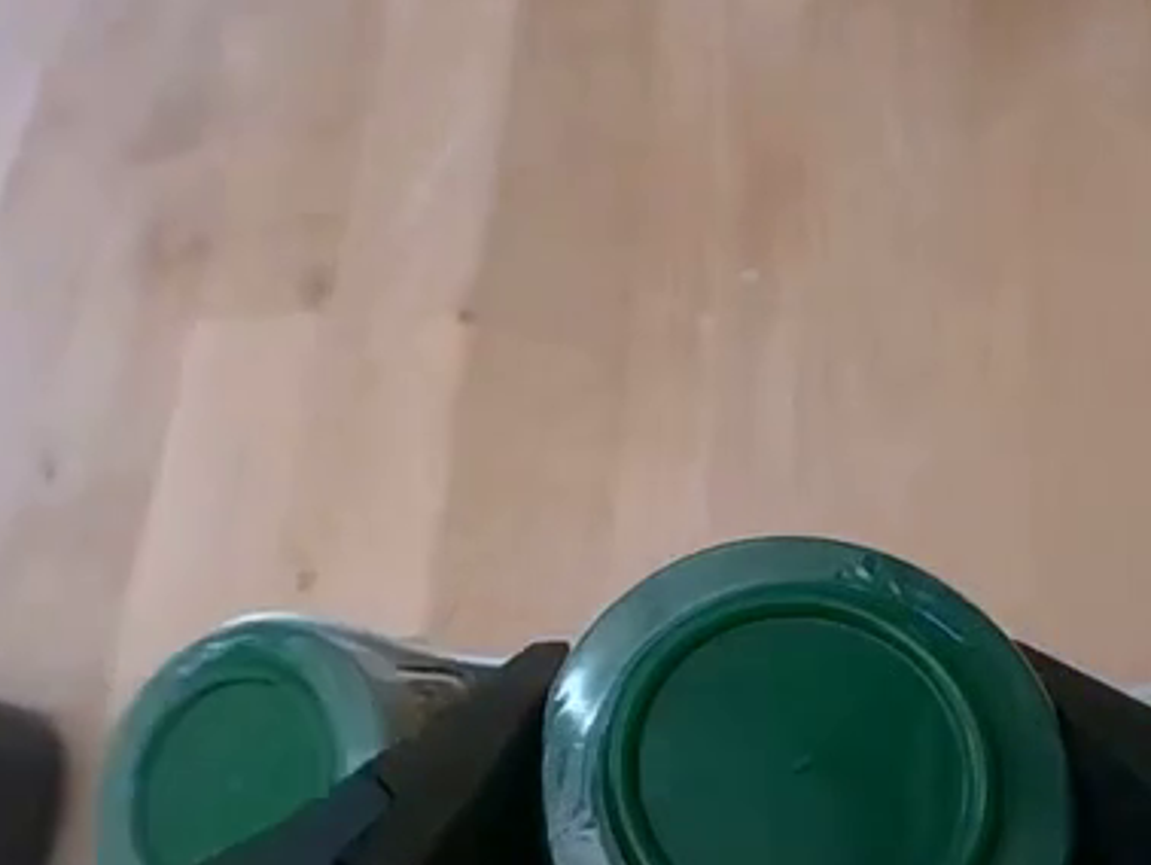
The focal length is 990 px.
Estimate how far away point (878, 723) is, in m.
0.082
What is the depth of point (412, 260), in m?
0.291
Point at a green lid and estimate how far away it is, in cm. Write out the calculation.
Position in the image: (254, 720)
Edges: (102, 806), (356, 667)
Size in pixels = √((356 − 102)² + (806 − 667)²) = 290 px
Physical size ≈ 4.0 cm
Distance from the camera = focal length × physical size / size in pixels = 990 × 4.0 / 290 = 13.7 cm
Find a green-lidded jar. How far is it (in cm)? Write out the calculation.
Position in the image: (808, 775)
Edges: (546, 801), (1067, 801)
Size in pixels = 1067 − 546 = 521 px
Physical size ≈ 4.2 cm
Distance from the camera = focal length × physical size / size in pixels = 990 × 4.2 / 521 = 8.0 cm
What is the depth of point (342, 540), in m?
0.265
